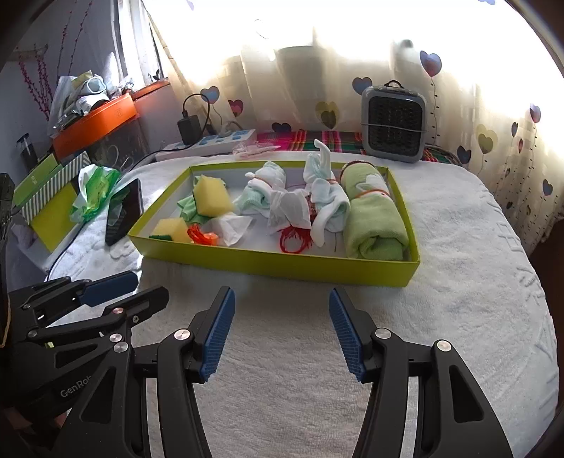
At which pixel can you see a lime tray, and how far away, in millimeters?
Answer:
(267, 263), 165 mm
